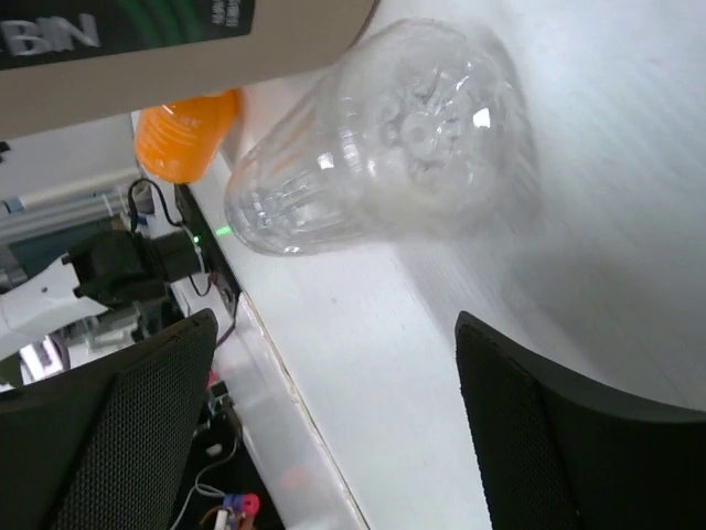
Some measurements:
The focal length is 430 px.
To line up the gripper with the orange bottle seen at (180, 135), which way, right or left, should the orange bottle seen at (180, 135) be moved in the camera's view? right
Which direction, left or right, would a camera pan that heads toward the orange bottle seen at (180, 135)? left
